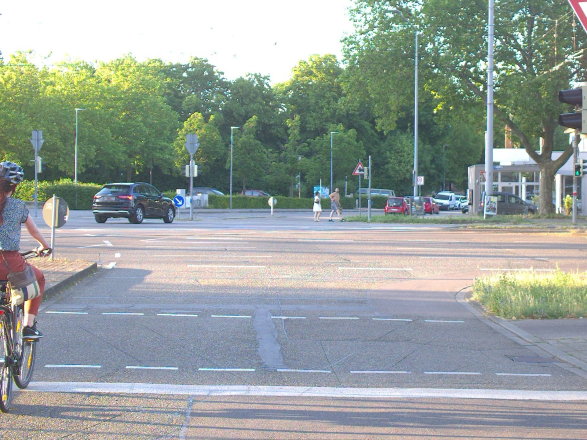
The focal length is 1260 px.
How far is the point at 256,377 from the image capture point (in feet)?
36.5

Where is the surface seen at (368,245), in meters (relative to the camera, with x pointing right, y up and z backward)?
(1.96, -0.65, -32.60)

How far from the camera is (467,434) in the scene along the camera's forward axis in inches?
338

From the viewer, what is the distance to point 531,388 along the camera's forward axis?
1085 centimetres

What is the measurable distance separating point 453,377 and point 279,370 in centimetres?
158

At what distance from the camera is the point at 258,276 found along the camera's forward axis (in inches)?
905

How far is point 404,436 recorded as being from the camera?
27.6 ft

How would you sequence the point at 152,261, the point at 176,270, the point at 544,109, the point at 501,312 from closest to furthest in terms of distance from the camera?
the point at 501,312 < the point at 176,270 < the point at 152,261 < the point at 544,109

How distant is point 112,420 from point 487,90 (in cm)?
6331

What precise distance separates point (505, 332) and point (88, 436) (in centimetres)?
809

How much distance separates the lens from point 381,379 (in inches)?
438

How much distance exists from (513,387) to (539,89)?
177 ft

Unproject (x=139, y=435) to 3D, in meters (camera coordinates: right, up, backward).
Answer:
(-1.01, -1.41, -8.24)

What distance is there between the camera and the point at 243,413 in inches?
360

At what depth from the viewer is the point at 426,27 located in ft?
213

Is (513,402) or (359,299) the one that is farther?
(359,299)

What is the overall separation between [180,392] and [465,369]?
10.7 ft

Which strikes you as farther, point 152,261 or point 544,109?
point 544,109

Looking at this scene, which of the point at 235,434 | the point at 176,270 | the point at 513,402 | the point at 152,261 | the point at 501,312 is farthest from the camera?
the point at 152,261

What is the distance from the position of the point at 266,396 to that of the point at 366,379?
1.41 metres

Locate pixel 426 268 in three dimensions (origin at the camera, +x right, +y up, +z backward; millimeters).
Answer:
(2713, -989, -25600)

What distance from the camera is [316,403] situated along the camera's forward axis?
31.5 feet

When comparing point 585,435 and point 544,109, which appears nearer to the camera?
point 585,435
